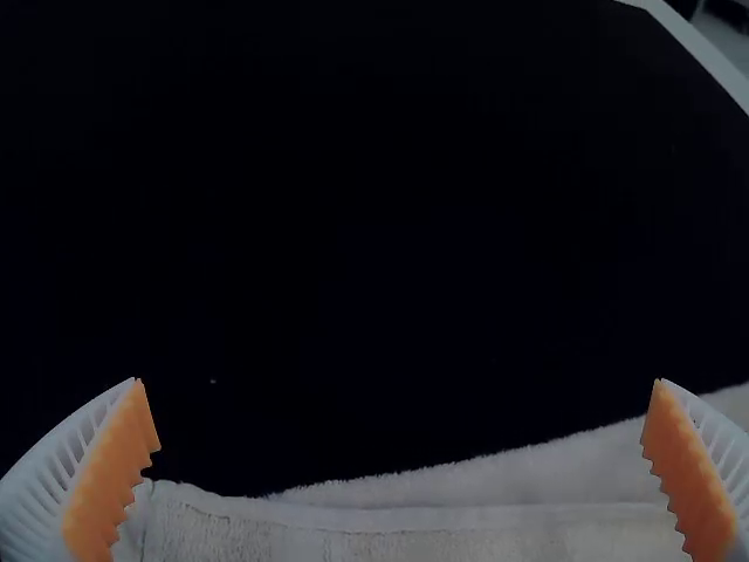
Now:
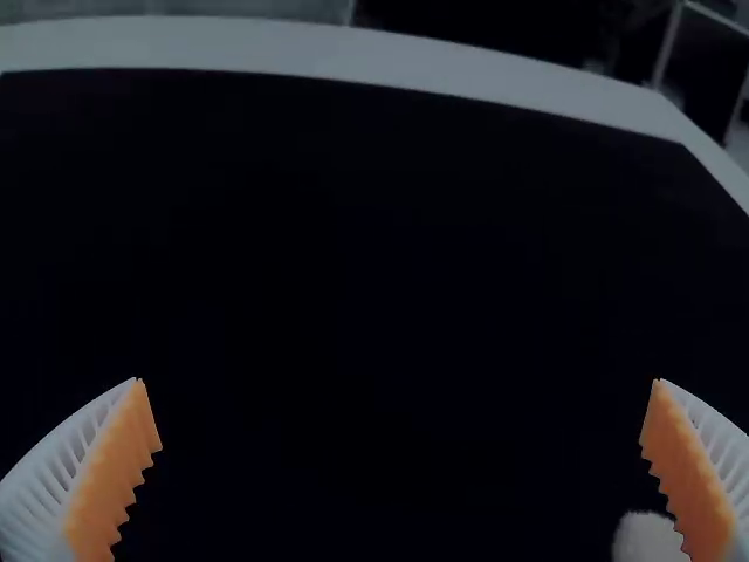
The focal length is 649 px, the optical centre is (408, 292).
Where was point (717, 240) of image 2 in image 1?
[680, 96]
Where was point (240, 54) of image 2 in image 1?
out of view
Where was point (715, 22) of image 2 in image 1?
out of view
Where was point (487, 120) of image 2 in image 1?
out of view
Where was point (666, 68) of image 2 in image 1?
out of view
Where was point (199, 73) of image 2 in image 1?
out of view
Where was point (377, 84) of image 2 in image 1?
out of view
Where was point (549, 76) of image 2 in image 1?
out of view
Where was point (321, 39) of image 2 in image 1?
out of view
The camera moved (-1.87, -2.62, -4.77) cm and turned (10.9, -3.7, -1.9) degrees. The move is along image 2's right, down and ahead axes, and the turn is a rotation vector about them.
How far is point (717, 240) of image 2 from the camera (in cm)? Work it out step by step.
In image 1: (680, 96)
Lens distortion: too large to triangulate
Depth by eye ≈ 69.9 cm
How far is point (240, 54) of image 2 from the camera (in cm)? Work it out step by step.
In image 1: out of view, so can't triangulate
Depth by eye ≈ 74.4 cm
